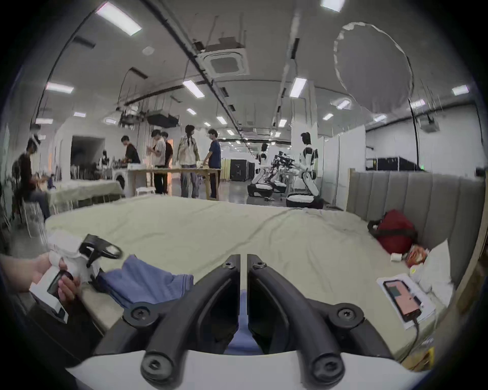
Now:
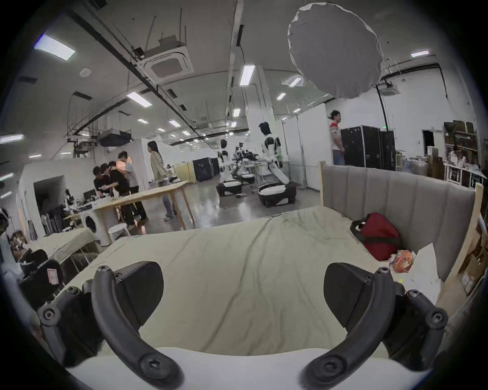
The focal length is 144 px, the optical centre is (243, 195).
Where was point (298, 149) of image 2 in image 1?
[334, 167]
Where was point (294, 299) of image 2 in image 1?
[301, 259]
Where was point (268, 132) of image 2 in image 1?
[309, 142]
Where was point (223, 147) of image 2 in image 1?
[262, 150]
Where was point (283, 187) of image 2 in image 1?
[311, 197]
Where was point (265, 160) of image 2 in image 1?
[300, 167]
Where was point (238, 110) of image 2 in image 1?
[284, 121]
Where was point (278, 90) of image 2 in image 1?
[325, 109]
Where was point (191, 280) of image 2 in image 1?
[204, 226]
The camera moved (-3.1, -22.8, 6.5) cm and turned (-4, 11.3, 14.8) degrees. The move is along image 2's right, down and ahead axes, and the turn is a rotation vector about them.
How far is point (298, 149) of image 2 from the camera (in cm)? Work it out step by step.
In image 1: (334, 167)
Lens distortion: too large to triangulate
Depth ~ 335.7 cm
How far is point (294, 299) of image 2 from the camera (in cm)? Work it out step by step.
In image 1: (301, 259)
Lens distortion: too large to triangulate
Depth ~ 39.6 cm
